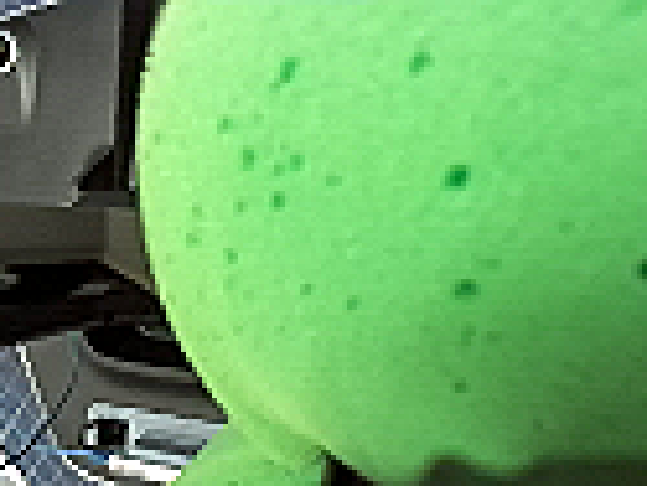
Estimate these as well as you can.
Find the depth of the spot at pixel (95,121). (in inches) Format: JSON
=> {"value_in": 18.5}
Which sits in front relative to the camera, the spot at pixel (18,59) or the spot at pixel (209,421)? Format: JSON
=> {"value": "spot at pixel (209,421)"}
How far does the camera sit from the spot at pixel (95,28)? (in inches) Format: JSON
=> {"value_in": 18.8}
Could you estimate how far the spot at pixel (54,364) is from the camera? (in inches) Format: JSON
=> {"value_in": 18.4}
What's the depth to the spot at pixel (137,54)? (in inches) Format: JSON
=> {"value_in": 19.1}
